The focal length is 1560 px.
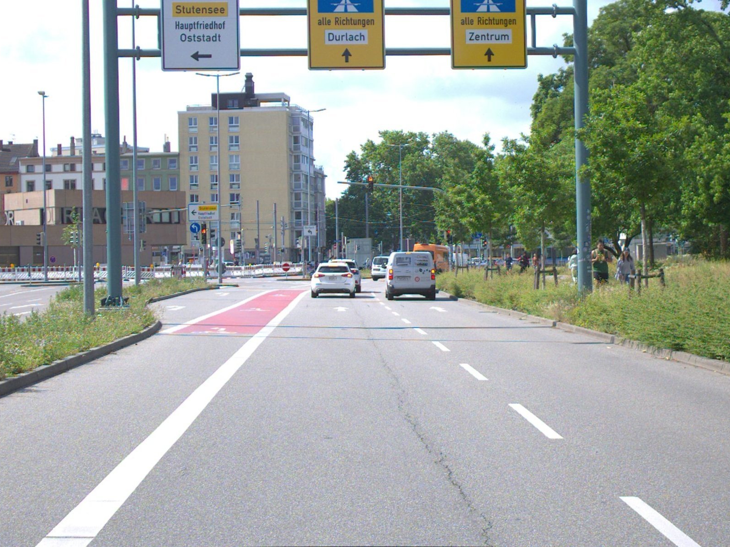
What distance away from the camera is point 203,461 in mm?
11050

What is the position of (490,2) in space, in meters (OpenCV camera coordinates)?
(2.85, -6.13, 35.50)

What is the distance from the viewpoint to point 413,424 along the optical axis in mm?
13848

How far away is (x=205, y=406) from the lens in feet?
49.5

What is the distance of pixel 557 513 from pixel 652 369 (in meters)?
11.7

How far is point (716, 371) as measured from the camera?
2013 cm

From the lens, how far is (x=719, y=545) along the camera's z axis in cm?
811

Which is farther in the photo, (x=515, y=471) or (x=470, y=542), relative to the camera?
(x=515, y=471)

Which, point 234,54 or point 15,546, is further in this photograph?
point 234,54

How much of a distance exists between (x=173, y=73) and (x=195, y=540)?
90.6 feet

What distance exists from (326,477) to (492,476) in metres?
1.14

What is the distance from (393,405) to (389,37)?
2081 centimetres

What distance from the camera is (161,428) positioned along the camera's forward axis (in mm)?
13103

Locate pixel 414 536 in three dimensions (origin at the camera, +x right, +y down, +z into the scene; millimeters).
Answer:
(264, 1389, 8296)

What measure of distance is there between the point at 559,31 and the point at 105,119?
37.0 ft

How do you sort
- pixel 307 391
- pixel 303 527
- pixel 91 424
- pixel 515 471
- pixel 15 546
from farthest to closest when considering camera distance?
pixel 307 391 > pixel 91 424 > pixel 515 471 > pixel 303 527 > pixel 15 546

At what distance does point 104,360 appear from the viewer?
2139cm

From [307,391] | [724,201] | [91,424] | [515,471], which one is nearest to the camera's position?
[515,471]

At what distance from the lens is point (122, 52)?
1373 inches

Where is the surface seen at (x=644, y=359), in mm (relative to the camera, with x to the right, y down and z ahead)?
(4030, 1234, 22510)

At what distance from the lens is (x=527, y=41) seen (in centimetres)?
3563

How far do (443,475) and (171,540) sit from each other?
298 centimetres

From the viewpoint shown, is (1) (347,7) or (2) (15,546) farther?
(1) (347,7)
